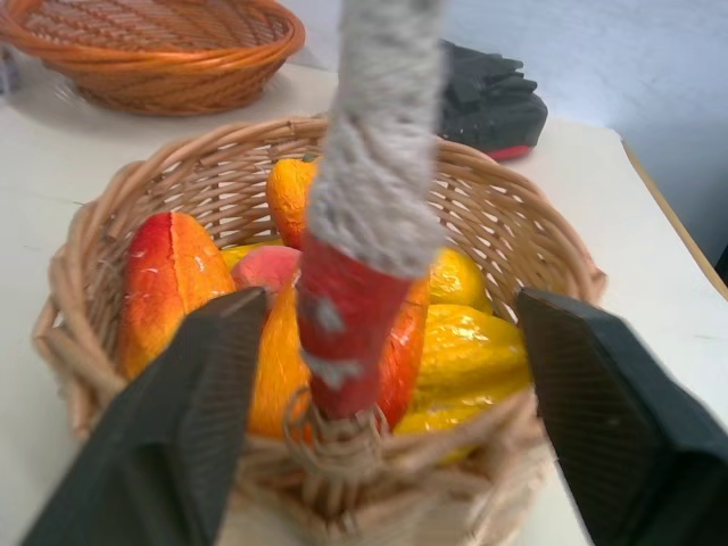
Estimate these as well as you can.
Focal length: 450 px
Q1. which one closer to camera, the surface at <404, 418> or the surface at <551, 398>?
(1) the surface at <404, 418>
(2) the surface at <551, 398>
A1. (2)

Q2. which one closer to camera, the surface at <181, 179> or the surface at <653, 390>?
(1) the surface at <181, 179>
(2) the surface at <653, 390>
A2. (2)

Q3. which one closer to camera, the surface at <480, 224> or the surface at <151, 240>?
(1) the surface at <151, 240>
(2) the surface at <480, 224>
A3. (1)

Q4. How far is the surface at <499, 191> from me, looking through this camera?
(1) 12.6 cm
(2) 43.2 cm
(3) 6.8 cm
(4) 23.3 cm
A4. (4)

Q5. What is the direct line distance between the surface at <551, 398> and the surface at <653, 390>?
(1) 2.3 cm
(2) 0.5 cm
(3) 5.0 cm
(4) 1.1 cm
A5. (1)

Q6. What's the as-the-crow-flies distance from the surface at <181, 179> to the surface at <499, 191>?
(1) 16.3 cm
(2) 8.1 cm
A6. (1)

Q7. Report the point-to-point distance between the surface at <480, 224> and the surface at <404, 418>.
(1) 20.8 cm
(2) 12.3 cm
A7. (2)

